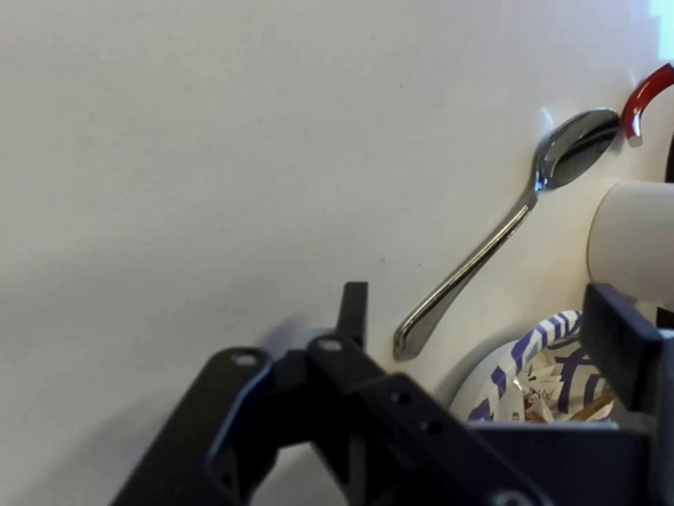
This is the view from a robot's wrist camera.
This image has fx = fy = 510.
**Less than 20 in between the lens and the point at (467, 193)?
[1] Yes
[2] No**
[1]

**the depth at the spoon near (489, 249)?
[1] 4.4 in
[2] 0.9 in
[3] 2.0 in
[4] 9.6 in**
[4]

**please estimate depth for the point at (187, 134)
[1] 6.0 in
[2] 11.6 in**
[1]

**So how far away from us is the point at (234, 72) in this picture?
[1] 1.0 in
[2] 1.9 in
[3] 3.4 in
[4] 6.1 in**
[4]

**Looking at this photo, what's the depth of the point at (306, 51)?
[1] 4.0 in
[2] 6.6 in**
[2]

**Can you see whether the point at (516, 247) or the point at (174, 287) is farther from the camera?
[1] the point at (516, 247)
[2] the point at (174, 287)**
[1]

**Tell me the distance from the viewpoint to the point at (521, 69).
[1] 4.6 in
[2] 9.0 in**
[2]

